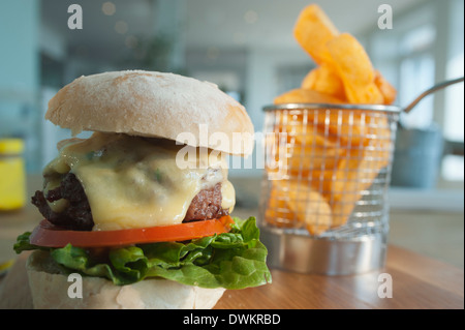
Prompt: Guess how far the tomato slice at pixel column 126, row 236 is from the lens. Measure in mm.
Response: 298

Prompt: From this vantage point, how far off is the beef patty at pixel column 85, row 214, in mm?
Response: 309

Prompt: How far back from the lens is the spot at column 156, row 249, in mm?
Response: 311

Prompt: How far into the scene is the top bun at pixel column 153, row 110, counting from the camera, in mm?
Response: 300

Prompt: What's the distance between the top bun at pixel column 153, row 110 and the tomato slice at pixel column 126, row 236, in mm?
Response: 62

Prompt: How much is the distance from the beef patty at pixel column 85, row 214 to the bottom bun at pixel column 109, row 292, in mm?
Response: 40

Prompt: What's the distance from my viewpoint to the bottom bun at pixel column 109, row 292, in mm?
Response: 297

